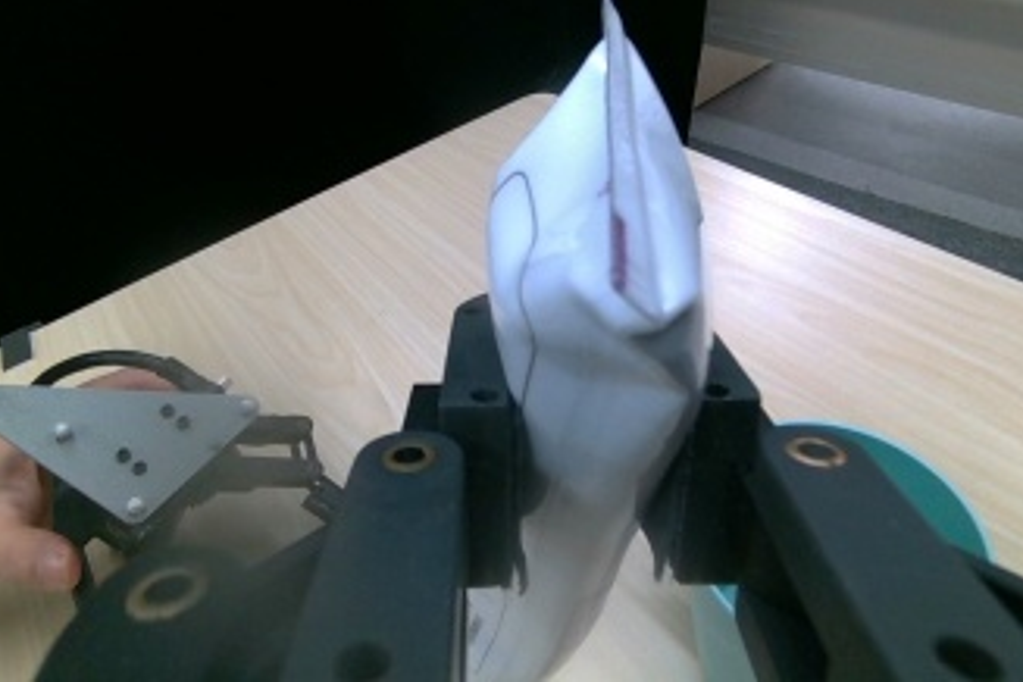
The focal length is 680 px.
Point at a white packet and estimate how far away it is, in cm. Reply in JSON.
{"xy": [595, 254], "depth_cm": 6.8}
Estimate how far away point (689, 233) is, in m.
0.07
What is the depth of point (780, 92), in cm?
202.8
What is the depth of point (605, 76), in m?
0.08
